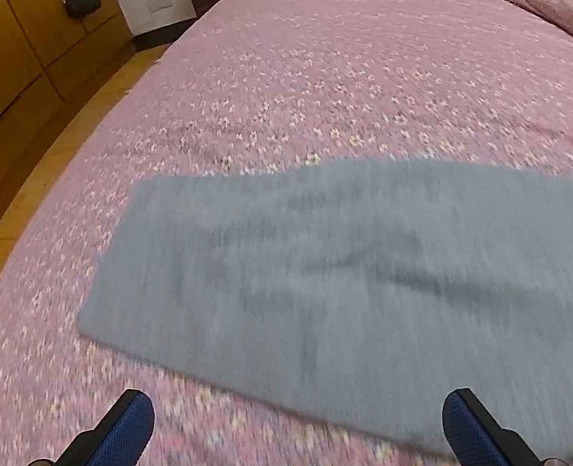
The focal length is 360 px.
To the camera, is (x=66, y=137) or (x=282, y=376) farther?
(x=66, y=137)

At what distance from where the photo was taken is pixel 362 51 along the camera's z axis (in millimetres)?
397

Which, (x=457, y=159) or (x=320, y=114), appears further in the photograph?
(x=320, y=114)

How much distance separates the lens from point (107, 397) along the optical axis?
176mm

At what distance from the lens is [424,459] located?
12.5cm

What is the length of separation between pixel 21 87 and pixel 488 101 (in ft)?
5.907

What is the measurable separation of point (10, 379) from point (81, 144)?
152.4 centimetres

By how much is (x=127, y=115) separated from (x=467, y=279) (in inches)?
16.43

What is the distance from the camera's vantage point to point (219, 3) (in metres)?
0.801

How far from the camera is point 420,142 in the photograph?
0.850 ft

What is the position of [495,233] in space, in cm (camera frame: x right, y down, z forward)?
(12.4, -0.4, 19.3)

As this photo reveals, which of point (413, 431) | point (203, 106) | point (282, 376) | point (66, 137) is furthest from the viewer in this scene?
point (66, 137)

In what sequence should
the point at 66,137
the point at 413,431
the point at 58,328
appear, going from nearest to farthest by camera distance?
the point at 413,431 → the point at 58,328 → the point at 66,137

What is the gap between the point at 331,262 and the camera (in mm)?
202

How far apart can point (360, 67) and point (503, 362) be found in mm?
326

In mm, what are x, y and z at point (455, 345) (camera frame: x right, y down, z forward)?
(81, 52, 156)

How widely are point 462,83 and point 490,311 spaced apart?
256 millimetres

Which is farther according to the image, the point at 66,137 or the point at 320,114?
the point at 66,137

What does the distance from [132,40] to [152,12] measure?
0.236 metres

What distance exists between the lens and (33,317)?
225 mm

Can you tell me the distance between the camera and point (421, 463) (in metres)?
0.124

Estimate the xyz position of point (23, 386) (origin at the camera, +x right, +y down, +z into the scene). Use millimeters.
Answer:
(-186, 98, 189)

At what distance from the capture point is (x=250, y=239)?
225mm
